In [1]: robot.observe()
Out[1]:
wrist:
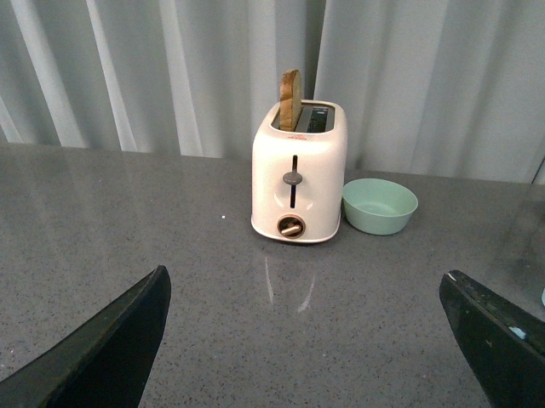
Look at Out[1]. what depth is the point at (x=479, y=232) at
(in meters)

0.545 m

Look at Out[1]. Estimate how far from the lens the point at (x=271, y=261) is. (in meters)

0.477 m

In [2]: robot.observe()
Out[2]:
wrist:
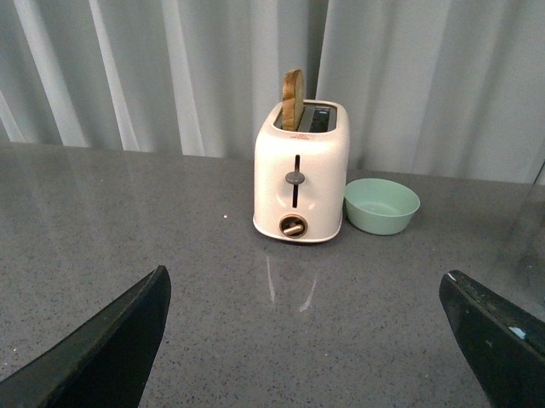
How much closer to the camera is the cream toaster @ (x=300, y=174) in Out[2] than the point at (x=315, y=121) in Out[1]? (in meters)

0.105 m

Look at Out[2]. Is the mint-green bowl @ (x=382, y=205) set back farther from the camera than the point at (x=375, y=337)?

yes

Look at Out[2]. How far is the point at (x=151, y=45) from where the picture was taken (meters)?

0.681 m

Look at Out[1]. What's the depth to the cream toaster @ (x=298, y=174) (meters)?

0.423 m

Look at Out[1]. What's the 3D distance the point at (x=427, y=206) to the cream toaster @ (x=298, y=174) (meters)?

0.314 m

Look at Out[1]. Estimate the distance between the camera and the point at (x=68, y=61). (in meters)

0.715 m

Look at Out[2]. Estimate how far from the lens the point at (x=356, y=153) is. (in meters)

0.751 m

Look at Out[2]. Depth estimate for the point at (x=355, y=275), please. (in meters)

0.454 m

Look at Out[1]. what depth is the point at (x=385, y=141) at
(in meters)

0.706 m

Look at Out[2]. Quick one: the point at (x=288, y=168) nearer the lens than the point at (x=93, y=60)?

yes

